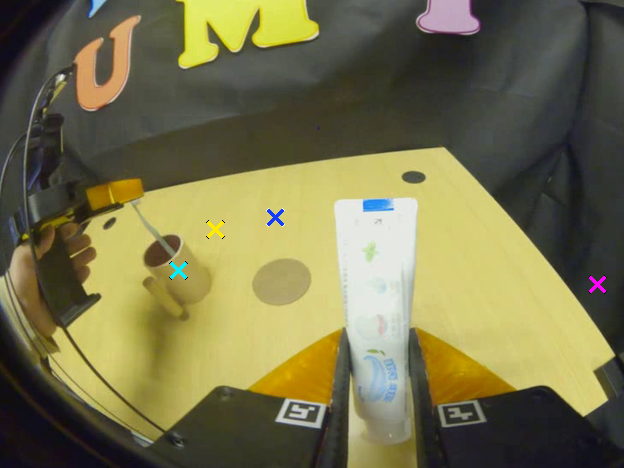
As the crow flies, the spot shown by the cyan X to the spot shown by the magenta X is 0.986 meters.
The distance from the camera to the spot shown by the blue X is 0.518 meters.
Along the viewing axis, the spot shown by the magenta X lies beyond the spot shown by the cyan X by 0.109 meters.
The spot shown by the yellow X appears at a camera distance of 0.524 meters.
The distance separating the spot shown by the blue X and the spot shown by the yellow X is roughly 0.126 meters.
